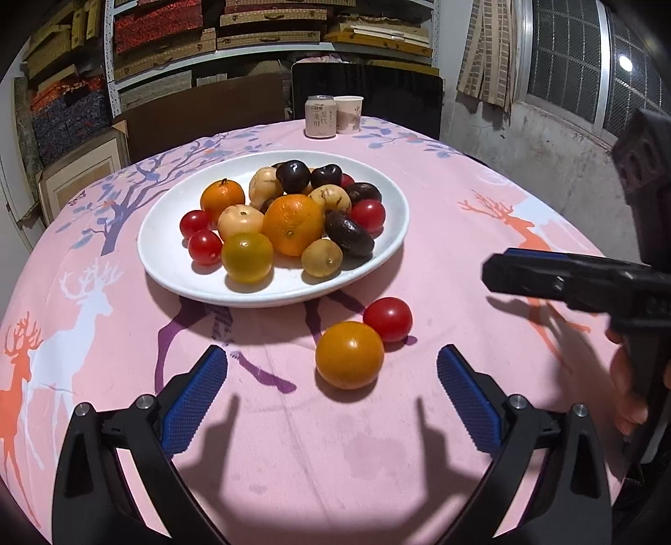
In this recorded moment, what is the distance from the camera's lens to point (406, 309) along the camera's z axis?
15.3 cm

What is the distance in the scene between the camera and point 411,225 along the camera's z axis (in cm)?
25.7

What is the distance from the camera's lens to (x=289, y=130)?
0.514 meters

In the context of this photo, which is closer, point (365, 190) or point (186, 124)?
point (365, 190)

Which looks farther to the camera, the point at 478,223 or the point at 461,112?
the point at 461,112

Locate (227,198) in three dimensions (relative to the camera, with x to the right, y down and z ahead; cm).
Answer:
(-9.7, -7.3, 21.9)

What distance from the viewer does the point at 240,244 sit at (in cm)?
16.4

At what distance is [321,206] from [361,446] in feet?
0.578

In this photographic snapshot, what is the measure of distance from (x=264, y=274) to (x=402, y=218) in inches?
4.77

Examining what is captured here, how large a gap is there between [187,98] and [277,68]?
50.0 centimetres

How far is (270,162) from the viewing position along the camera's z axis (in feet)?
1.019

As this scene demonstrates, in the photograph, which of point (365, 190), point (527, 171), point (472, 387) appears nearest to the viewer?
point (472, 387)

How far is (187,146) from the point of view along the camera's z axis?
0.477 m

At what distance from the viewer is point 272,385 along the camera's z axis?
140 millimetres

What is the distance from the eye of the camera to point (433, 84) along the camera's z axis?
1219 millimetres

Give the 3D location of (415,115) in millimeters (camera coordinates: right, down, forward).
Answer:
(530, -1019, 1339)

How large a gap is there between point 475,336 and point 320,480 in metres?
0.140
